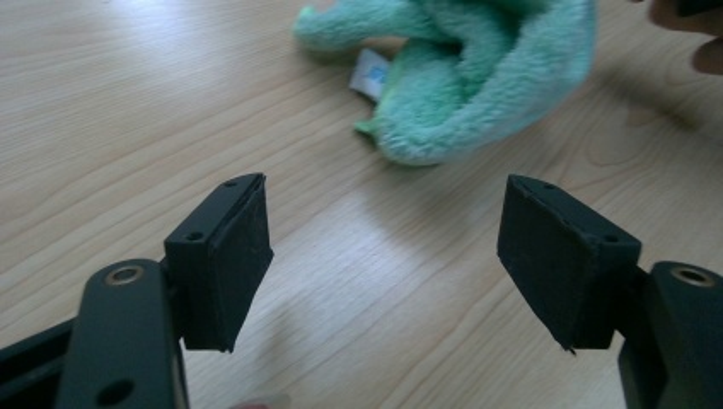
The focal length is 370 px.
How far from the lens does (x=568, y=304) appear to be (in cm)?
7.7

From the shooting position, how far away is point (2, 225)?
0.14 metres

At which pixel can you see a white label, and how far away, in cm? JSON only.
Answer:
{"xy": [370, 70], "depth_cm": 19.4}

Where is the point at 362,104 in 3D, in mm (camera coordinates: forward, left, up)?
(189, 0, 51)

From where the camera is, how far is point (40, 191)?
14.7 cm

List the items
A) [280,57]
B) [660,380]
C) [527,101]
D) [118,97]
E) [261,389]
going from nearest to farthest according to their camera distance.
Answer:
[660,380], [261,389], [527,101], [118,97], [280,57]

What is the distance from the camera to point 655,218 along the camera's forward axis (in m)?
0.16

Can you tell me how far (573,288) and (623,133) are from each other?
16.0 cm

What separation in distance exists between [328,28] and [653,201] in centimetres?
17.7

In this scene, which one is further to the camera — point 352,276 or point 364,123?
point 364,123

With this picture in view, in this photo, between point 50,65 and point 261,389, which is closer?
point 261,389

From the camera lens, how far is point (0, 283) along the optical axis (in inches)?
4.97

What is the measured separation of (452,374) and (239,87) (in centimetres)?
16.3

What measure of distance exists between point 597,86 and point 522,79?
0.373 feet

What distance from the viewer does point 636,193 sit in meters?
0.17

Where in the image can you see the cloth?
(476, 77)

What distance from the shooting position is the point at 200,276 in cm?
7.0

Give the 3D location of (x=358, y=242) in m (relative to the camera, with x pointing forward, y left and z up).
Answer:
(0.146, 0.001, -0.015)

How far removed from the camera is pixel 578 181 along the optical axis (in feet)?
0.57
